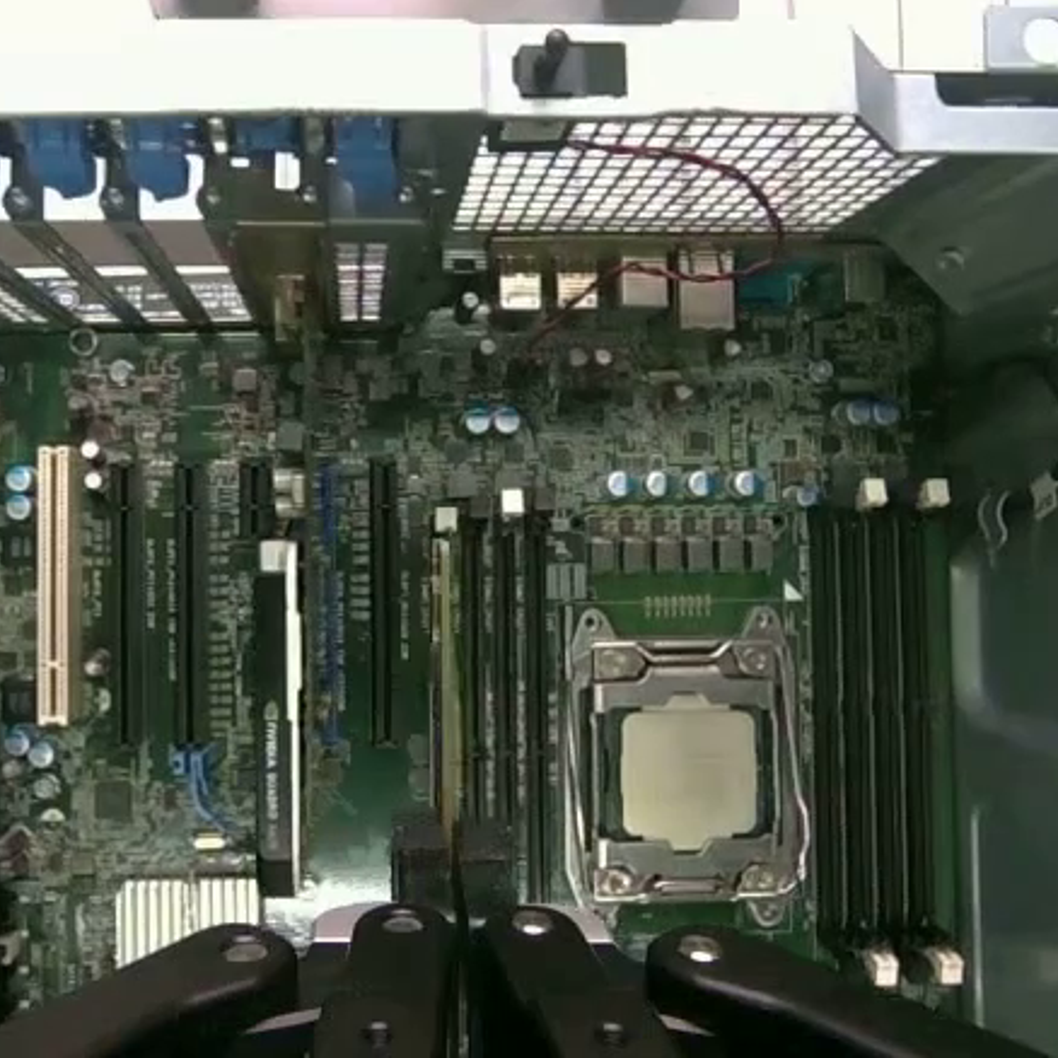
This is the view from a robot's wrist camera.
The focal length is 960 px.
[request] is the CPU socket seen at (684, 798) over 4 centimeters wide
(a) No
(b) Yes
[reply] b
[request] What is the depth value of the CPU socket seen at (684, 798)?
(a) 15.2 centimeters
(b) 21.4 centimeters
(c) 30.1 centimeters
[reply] c
